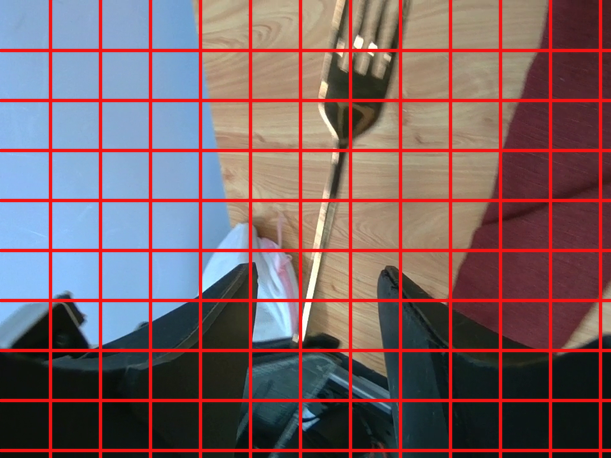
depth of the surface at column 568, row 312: 25.6 cm
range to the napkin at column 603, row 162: 22.1 cm
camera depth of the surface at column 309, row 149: 44.1 cm
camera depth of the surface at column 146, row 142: 57.6 cm
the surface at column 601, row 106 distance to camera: 21.2 cm
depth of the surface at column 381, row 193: 38.0 cm
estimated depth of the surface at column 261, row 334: 51.3 cm
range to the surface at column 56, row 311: 23.4 cm
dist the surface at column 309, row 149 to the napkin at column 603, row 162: 27.7 cm
